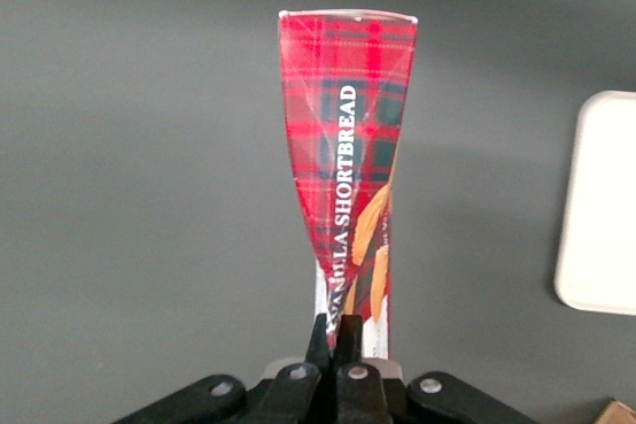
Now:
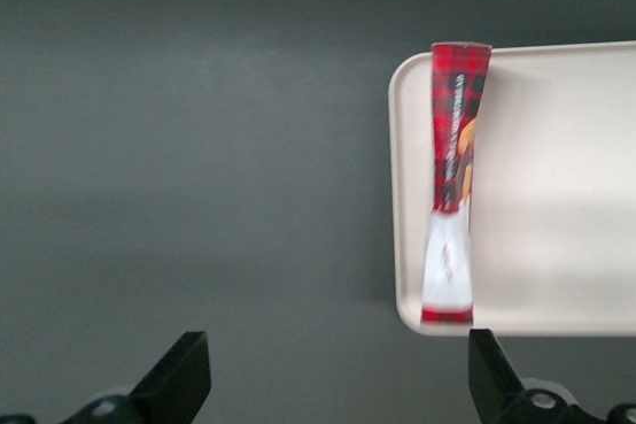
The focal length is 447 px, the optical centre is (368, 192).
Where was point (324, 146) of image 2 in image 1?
[517, 151]
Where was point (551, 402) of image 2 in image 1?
on the gripper
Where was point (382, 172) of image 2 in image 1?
[560, 178]
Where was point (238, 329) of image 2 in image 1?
[416, 290]
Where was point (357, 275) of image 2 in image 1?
[524, 256]
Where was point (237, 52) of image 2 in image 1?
[459, 67]
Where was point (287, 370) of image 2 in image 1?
[451, 327]
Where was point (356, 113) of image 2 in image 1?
[548, 129]
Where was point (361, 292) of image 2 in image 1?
[524, 269]
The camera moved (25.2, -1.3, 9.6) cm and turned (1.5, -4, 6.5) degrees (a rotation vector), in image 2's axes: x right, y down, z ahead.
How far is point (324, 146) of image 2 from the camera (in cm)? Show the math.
Same point in image 1: (517, 151)
Lens distortion: small
Without the rotation = (517, 151) rotated by (-1.5, 4, -6.5) degrees = (547, 143)
Shift in x = 547 - 324 = 223 px
Pixels from centre = 547 - 368 = 179 px
Depth = (focal length · move right - pixels from centre · move ahead) / shift = (447 · 25.2 - 179 · 9.6) / 223 = (11264.4 - 1718.4) / 223 = 9546 / 223 = 42.8 cm
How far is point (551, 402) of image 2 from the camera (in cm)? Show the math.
Same point in image 1: it moves with the camera, so can't triangulate
Depth by eye ≈ 10.1 cm
